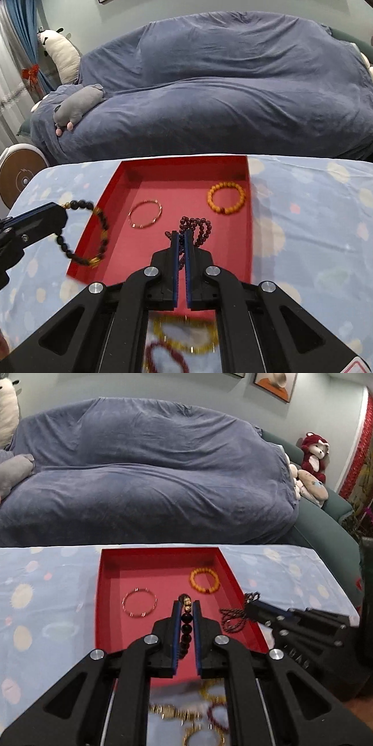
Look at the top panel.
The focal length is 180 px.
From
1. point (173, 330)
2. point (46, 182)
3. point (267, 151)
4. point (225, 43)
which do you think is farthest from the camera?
point (225, 43)

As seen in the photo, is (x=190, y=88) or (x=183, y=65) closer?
(x=190, y=88)

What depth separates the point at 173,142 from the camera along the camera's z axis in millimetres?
803

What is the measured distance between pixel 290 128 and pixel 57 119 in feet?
4.35

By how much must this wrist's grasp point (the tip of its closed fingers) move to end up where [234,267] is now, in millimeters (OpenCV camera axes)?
(66, 64, 83)

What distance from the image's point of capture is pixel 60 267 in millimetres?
251

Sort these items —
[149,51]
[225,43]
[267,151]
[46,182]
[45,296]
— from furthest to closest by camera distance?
1. [149,51]
2. [225,43]
3. [267,151]
4. [46,182]
5. [45,296]

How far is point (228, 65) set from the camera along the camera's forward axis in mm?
849

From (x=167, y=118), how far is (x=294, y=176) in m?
0.62

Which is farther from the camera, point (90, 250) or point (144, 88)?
point (144, 88)

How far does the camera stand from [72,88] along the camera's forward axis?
43.34 inches

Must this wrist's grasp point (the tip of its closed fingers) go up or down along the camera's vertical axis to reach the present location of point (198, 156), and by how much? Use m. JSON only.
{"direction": "up", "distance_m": 0.091}

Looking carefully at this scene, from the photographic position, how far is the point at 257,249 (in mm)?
220

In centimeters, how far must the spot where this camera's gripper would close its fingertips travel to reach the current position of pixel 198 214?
15.4

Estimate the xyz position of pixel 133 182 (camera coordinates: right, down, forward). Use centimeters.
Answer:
(-11.2, -1.0, 36.5)

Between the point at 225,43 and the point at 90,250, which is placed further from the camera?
the point at 225,43

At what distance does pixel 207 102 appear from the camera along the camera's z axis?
0.71m

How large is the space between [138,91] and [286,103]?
2.948ft

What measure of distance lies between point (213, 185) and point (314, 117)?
65.0 cm

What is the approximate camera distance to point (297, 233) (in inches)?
8.57

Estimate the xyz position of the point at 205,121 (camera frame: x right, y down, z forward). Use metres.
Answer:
(0.080, -0.279, 0.722)

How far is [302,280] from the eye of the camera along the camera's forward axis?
171 millimetres

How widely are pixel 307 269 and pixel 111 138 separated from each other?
3.087 feet

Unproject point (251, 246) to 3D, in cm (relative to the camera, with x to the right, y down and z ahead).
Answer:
(7.3, 6.5, 18.0)

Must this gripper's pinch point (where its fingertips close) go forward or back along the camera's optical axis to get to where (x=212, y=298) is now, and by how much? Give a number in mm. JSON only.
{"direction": "back", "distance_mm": 64}

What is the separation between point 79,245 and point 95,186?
0.639 ft

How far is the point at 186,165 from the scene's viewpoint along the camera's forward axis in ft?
1.04
